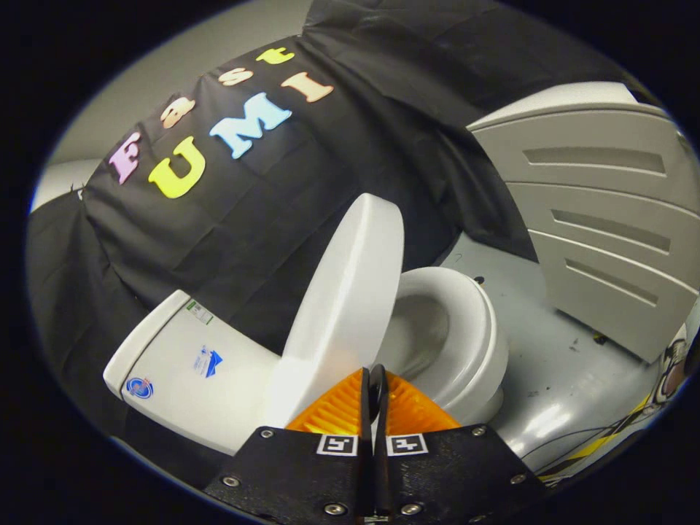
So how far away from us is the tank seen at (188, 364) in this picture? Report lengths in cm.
About 27.8 centimetres.
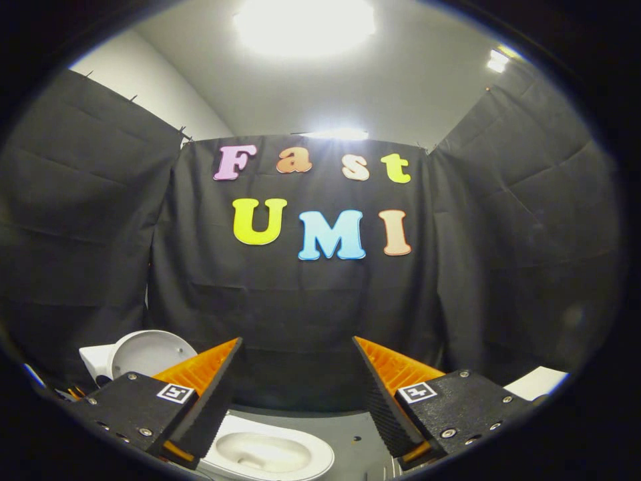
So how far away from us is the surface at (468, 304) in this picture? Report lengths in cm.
About 73.4 centimetres.
